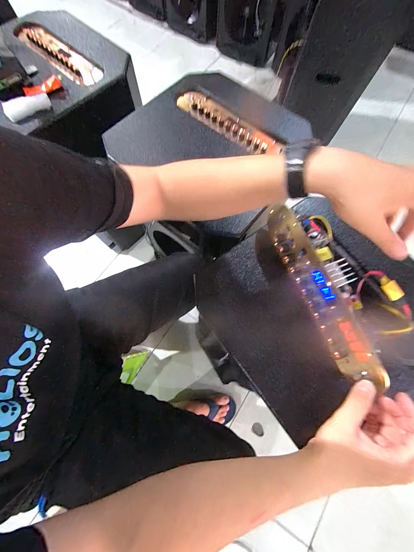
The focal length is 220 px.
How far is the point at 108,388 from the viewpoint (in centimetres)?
43.1

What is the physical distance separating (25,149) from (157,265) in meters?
0.369

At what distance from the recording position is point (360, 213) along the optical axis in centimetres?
22.7

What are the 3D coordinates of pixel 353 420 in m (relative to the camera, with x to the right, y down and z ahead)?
(0.166, 0.164, 0.245)

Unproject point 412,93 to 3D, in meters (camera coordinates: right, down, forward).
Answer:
(1.335, -1.189, 1.403)

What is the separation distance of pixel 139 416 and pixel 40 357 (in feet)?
0.743

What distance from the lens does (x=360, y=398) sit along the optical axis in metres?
0.253

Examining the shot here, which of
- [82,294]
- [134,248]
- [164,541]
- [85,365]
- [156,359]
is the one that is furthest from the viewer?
[134,248]

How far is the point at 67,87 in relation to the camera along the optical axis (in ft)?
1.558

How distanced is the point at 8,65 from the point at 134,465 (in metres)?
0.810

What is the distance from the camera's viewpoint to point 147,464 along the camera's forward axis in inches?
13.66

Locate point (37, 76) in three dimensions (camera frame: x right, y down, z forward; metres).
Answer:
(-0.382, -0.449, 0.484)

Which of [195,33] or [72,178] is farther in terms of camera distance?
[195,33]

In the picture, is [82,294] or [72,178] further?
[82,294]

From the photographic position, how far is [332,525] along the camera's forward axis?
0.752 metres

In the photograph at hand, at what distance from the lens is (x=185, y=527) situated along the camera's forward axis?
0.233 m

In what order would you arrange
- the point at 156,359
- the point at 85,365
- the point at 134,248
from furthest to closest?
the point at 134,248 → the point at 156,359 → the point at 85,365

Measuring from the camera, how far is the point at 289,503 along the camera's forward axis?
0.228 metres

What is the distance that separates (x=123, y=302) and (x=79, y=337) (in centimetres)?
11.6

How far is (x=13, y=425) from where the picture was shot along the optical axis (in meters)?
0.234

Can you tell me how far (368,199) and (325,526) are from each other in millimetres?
1104

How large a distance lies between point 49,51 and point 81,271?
0.715 meters

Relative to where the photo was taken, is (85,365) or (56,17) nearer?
(85,365)
